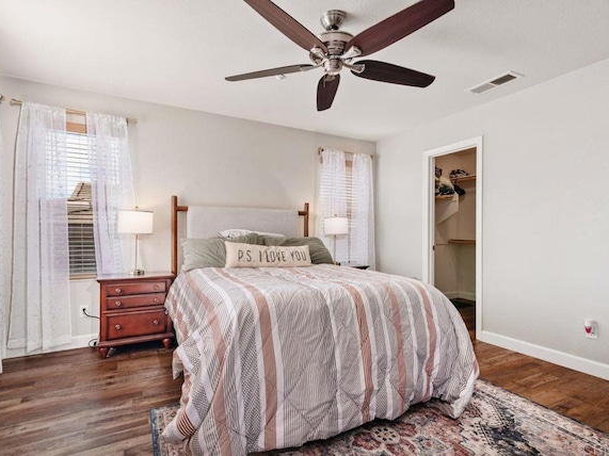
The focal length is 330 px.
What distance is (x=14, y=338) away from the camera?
9.63ft

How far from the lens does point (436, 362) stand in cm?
211

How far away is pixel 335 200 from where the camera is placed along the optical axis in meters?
4.76

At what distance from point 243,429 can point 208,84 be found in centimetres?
290

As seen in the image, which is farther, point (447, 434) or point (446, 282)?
point (446, 282)

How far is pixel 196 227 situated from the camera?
3677 millimetres

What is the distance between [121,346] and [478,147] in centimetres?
423

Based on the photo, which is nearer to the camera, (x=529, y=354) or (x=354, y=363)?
(x=354, y=363)

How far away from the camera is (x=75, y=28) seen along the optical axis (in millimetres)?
2265

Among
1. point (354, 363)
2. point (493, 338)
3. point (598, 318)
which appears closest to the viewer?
point (354, 363)

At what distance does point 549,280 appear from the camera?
10.2ft

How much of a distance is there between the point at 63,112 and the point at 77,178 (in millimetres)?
635

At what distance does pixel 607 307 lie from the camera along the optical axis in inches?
108

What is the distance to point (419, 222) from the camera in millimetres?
4469

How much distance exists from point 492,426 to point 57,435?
2.46 metres

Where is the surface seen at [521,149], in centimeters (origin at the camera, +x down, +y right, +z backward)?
(-77, 211, -334)

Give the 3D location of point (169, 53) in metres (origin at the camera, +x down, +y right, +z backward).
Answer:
(-1.38, -1.07, -2.61)

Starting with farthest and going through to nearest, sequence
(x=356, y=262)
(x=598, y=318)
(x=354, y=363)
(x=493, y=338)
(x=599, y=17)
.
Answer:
(x=356, y=262), (x=493, y=338), (x=598, y=318), (x=599, y=17), (x=354, y=363)

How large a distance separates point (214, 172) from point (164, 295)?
5.10 feet

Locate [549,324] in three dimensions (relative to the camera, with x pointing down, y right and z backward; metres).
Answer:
(0.87, 2.21, -3.09)

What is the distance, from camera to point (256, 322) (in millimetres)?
1636

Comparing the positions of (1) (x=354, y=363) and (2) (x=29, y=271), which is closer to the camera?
(1) (x=354, y=363)

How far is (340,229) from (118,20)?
10.3 ft
